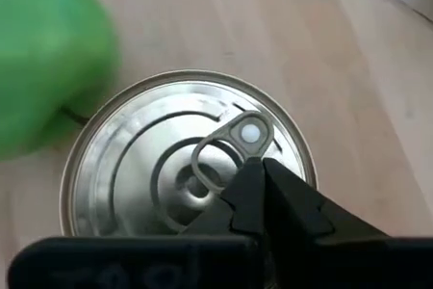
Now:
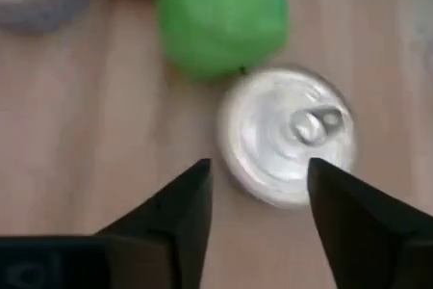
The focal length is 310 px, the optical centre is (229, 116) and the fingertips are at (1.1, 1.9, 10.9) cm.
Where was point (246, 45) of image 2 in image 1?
[35, 83]
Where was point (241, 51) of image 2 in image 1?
[36, 92]
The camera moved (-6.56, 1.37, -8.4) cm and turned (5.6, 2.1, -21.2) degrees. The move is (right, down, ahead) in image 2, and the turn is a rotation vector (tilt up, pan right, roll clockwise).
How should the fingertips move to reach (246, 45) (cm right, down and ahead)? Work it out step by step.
Match in image 1: (35, 83)
Lens distortion: small
Corrected for the turn = (35, 83) rotated by (-5.6, -2.1, 21.2) degrees = (42, 42)
Disparity in x = 42 - 246 = -204 px
Pixels from centre = 42 - 229 = -187 px
Depth = (focal length * move right - pixels from centre * move ahead) / disparity = (310 * (-6.56) - (-187) * (-8.4)) / (-204) = (-2033.6 - 1570.8) / (-204) = -3604.4 / (-204) = 17.7 cm
Right of the camera = (x - centre x) * depth / focal length = (246 - 229) * 17.7 / 310 = 1.0 cm
Down from the camera = (y - centre y) * depth / focal length = (45 - 116) * 17.7 / 310 = -4.1 cm
Offset = (right, down, depth) - fingertips = (1.0, -4.1, 17.7) - (1.1, 1.9, 10.9) = (-0.1, -6.0, 6.8) cm
Is that point where the fingertips would close? no
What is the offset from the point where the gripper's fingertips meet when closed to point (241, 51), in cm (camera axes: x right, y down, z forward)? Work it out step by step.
Match in image 1: (36, 92)
Lens distortion: small
Corrected for the turn = (36, 92) rotated by (-5.6, -2.1, 21.2) degrees = (40, 51)
Disparity in x = 40 - 241 = -201 px
Pixels from centre = 40 - 229 = -189 px
Depth = (focal length * move right - pixels from centre * move ahead) / disparity = (310 * (-6.56) - (-189) * (-8.4)) / (-201) = (-2033.6 - 1587.6) / (-201) = -3621.2 / (-201) = 18.0 cm
Right of the camera = (x - centre x) * depth / focal length = (241 - 229) * 18.0 / 310 = 0.7 cm
Down from the camera = (y - centre y) * depth / focal length = (51 - 116) * 18.0 / 310 = -3.8 cm
Offset = (right, down, depth) - fingertips = (0.7, -3.8, 18.0) - (1.1, 1.9, 10.9) = (-0.4, -5.7, 7.1) cm
Is that point where the fingertips would close? no
